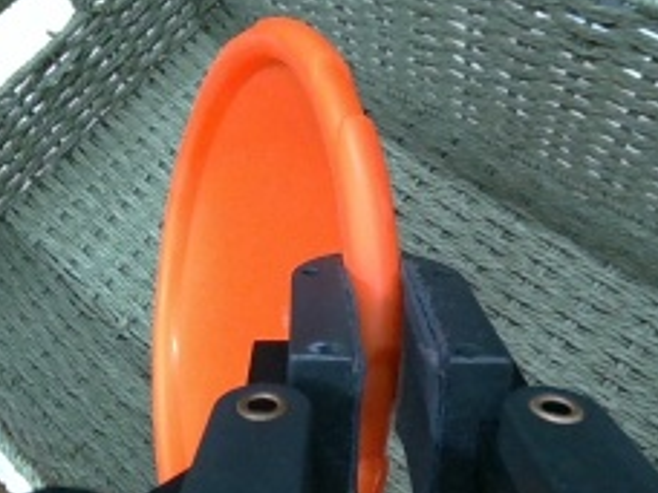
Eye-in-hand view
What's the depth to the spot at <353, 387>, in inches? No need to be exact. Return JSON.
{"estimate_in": 3}
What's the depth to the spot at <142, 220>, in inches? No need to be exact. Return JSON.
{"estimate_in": 14}
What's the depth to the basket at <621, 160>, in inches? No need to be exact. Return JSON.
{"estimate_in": 11}
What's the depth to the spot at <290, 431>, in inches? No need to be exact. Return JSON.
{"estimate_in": 3}
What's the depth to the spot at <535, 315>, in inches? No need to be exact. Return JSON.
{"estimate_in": 11}
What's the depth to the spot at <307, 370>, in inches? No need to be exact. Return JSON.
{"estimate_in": 3}
